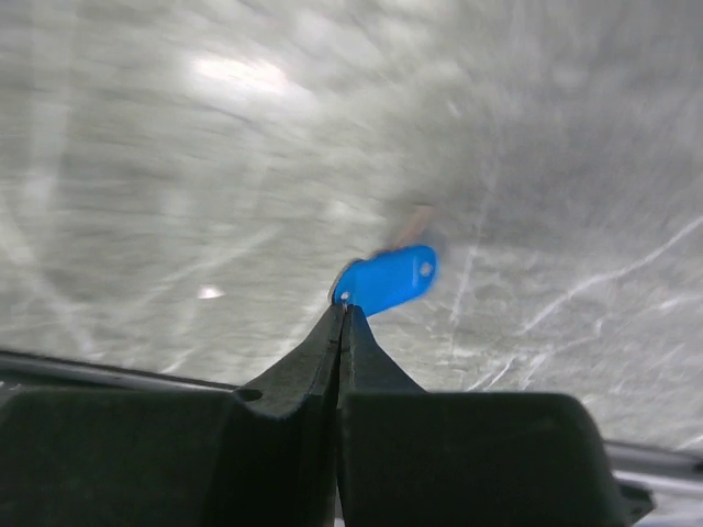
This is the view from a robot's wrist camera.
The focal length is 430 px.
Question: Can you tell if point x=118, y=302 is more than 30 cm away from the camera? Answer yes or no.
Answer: no

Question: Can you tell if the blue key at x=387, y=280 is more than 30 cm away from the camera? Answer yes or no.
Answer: no

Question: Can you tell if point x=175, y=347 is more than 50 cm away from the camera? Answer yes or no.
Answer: no

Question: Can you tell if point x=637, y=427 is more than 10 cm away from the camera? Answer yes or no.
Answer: yes

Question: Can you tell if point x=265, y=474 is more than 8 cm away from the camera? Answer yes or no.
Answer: no

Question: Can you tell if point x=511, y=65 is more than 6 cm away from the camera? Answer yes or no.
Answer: yes

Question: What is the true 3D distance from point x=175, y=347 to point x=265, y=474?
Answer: 21.1 cm

